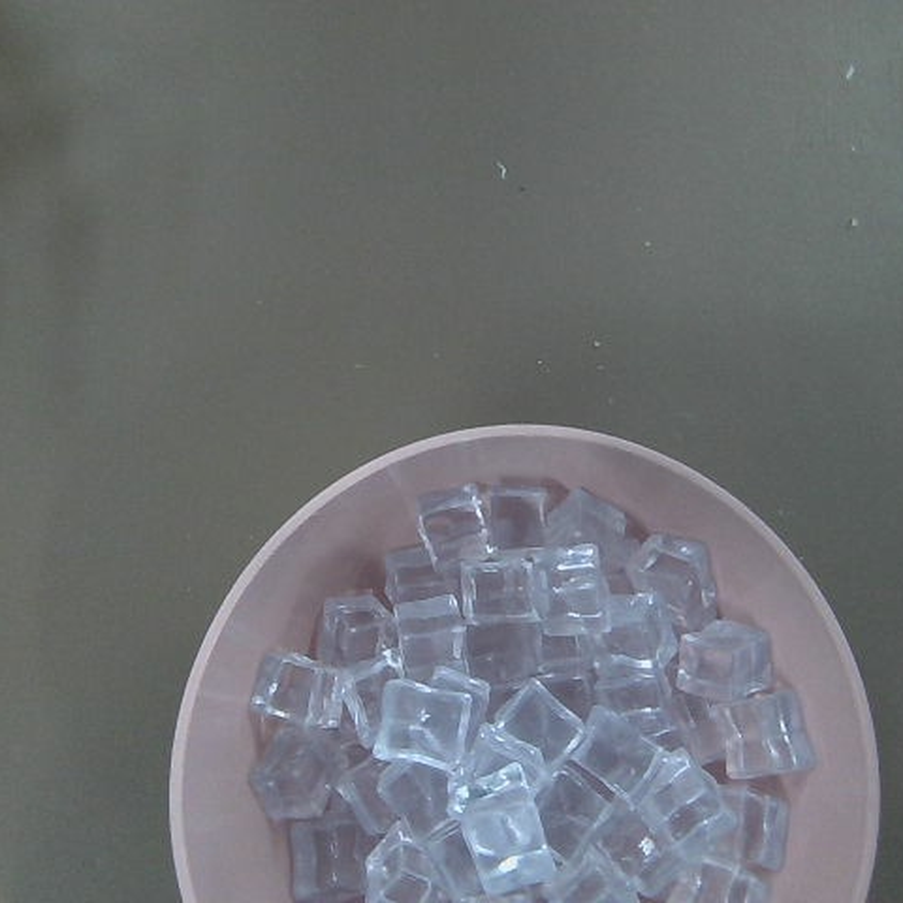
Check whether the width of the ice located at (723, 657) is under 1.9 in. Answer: Yes
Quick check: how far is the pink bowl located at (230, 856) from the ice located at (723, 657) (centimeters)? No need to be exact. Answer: About 17 cm
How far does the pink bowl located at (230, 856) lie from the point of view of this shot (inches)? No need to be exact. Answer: About 10 in
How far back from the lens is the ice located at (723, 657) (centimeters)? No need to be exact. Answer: About 29 cm
